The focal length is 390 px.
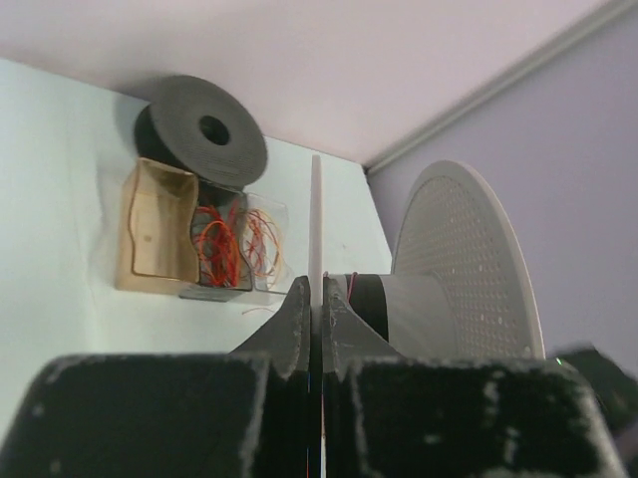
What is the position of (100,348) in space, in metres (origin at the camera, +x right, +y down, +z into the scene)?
(-0.249, 0.119, 0.432)

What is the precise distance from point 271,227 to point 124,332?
0.883ft

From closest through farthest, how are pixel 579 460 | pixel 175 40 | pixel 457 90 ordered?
1. pixel 579 460
2. pixel 175 40
3. pixel 457 90

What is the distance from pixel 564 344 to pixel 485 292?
777 mm

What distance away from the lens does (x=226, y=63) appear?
1.990 feet

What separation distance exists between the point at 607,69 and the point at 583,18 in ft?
0.360

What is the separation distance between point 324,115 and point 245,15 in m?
0.292

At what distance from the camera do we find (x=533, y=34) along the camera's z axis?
2.455 feet

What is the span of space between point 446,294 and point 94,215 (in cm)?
46.8

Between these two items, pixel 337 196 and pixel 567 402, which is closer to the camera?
pixel 567 402

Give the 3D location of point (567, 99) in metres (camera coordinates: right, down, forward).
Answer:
(0.488, -0.285, 0.768)

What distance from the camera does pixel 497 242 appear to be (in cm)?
13.1

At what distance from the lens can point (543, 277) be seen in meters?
0.788

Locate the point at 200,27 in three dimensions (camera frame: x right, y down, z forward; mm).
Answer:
(-168, -297, 534)

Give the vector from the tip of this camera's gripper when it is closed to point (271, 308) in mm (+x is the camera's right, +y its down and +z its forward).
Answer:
(-80, 89, 477)

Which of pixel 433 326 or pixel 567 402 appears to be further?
pixel 433 326

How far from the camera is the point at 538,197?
79.9 cm

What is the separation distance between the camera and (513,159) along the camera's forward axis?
2.739 feet

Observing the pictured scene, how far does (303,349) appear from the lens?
0.275 feet

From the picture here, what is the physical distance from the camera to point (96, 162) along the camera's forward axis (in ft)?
1.688

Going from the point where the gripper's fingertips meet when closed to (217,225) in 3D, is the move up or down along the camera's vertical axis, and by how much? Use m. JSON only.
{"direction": "up", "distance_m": 0.041}

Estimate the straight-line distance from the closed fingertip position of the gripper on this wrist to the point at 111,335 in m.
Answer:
0.393

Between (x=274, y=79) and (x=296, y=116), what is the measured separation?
0.119 metres

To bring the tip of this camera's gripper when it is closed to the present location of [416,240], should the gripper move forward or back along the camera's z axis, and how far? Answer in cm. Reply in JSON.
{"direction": "forward", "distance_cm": 6.1}

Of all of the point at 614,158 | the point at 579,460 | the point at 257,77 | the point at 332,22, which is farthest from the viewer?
the point at 614,158

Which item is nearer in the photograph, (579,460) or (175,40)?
(579,460)

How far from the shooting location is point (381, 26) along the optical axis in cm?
62.3
